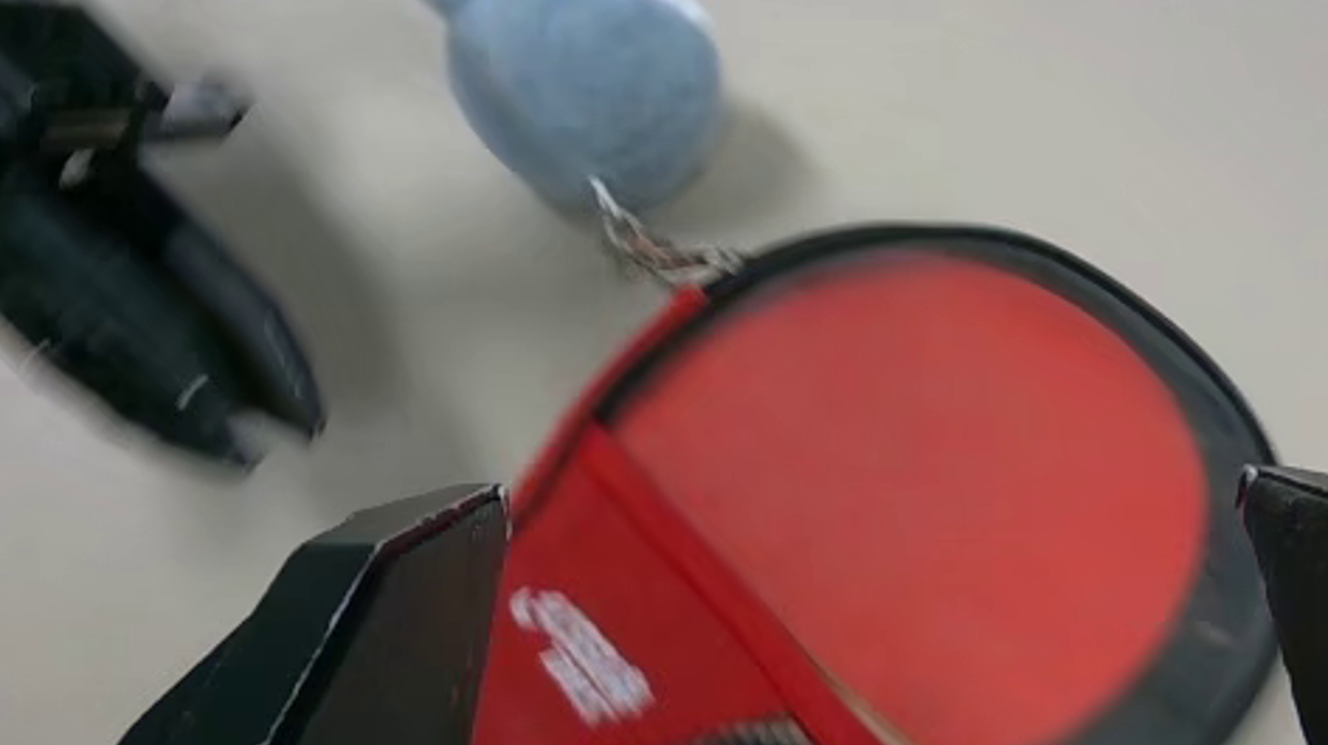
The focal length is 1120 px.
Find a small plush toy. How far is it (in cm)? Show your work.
Location: (581, 52)
Endpoints: (456, 94), (695, 2)
Size in the image = √((695 - 456)² + (94 - 2)²) = 256 px
Real size ≈ 6.9 cm
Distance from the camera = focal length × real size / size in the image = 1120 × 6.9 / 256 = 30.2 cm
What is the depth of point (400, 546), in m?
0.079
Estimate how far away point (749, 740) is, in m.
0.225
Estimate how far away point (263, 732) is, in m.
0.062
